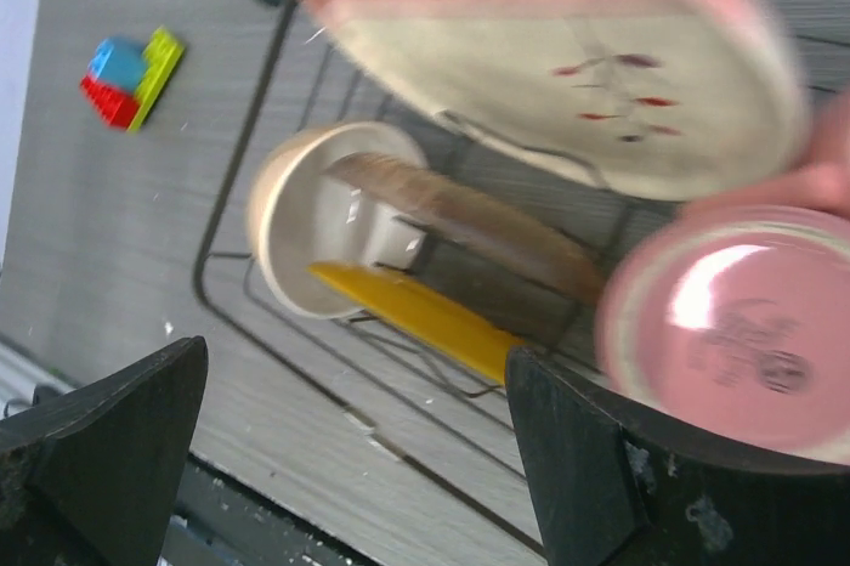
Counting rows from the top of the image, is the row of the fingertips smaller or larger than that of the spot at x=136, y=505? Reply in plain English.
The row number is smaller for the fingertips.
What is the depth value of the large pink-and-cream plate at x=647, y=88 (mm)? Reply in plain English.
Somewhere near 190mm.
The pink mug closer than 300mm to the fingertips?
yes
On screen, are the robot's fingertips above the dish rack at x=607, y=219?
No.
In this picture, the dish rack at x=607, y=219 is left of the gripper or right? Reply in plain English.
For the dish rack, it's right.
